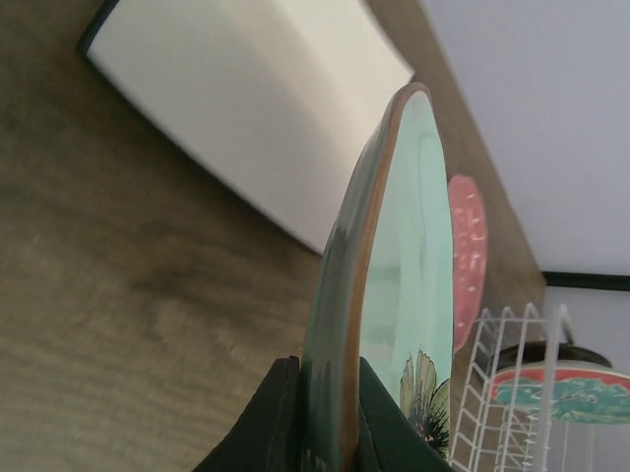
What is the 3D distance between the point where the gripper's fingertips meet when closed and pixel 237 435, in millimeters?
40

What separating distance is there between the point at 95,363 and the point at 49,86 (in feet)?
0.422

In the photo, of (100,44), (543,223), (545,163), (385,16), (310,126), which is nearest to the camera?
(100,44)

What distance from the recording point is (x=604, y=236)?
2.550 ft

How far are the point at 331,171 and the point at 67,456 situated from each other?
232 mm

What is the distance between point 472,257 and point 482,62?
26.9 centimetres

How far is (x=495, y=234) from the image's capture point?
2.126 ft

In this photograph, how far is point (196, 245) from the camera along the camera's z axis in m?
0.224

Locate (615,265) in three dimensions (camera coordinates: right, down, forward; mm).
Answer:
(671, 60, 862)

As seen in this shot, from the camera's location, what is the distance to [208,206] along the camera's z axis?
230 millimetres

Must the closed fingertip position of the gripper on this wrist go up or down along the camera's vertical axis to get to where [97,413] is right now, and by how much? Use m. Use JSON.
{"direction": "down", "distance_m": 0.049}

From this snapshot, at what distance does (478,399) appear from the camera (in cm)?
57.9

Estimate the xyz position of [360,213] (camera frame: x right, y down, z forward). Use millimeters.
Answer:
(9, -5, 83)

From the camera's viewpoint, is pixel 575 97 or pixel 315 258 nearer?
pixel 315 258

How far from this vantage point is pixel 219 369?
23.5 centimetres

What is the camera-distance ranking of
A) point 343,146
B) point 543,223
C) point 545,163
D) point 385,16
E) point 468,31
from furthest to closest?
point 543,223
point 545,163
point 468,31
point 385,16
point 343,146

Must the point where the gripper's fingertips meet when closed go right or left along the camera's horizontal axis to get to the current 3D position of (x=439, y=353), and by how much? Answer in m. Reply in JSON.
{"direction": "right", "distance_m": 0.064}

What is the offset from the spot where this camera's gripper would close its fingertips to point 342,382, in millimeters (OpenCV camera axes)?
(4, -9, -26)

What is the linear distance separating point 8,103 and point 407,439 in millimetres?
194

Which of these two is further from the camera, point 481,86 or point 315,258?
point 481,86

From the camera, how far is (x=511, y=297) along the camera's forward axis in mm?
723

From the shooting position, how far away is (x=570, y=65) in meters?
0.484

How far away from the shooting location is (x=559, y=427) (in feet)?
2.720

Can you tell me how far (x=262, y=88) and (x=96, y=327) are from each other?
0.172 meters

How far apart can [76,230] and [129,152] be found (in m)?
0.047

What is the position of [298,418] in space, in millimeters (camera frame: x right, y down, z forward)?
(-4, 34, 73)

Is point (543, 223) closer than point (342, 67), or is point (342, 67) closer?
point (342, 67)
